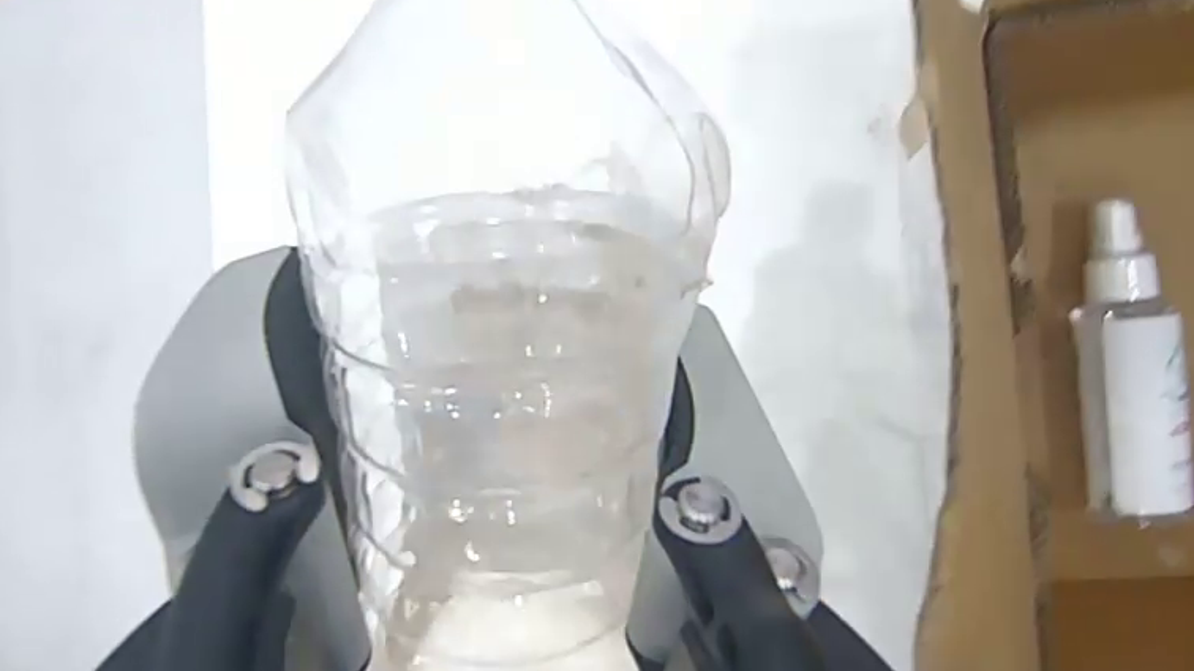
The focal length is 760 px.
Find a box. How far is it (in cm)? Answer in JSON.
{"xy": [1160, 59], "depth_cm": 25.5}
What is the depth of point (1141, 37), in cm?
23.0
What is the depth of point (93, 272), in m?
1.311
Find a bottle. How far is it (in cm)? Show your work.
Position in the image: (1131, 332)
Edges: (1115, 199), (1146, 521)
Apparent size = √((1146 − 1115)² + (521 − 199)²) = 323 px
Actual size ≈ 13.8 cm
Distance from the camera = focal length × actual size ÷ apparent size = 760 × 13.8 ÷ 323 = 32.5 cm
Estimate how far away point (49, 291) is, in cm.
134.6
